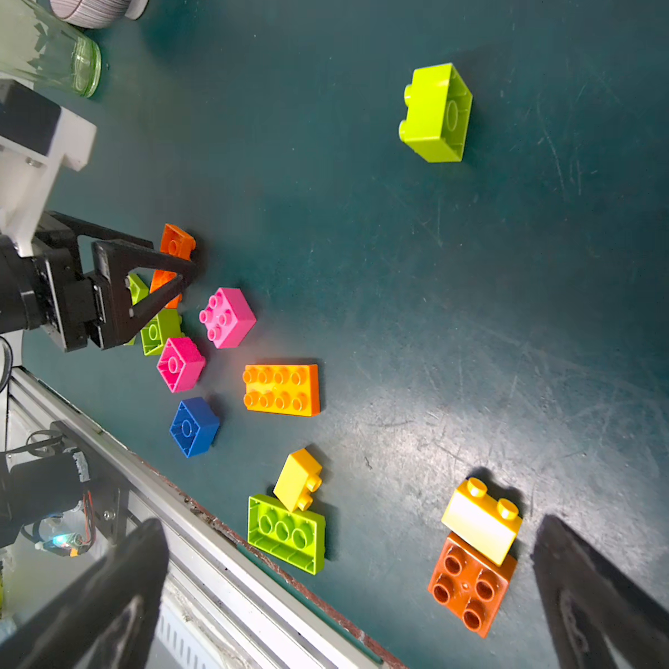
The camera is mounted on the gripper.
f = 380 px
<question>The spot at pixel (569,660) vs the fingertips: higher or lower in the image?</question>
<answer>Lower.</answer>
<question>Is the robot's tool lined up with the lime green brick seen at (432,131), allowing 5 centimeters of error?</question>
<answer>No.</answer>
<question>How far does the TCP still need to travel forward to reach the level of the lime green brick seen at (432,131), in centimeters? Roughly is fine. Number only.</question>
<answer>13</answer>
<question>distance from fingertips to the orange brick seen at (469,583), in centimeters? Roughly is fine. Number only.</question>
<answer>12</answer>
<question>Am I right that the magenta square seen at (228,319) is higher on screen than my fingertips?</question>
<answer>Yes.</answer>
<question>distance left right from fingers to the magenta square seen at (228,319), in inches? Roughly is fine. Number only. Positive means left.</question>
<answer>3</answer>
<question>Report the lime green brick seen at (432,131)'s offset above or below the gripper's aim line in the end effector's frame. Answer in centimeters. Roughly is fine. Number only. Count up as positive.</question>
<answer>9</answer>
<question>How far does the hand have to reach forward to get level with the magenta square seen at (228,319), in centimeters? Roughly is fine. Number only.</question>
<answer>19</answer>
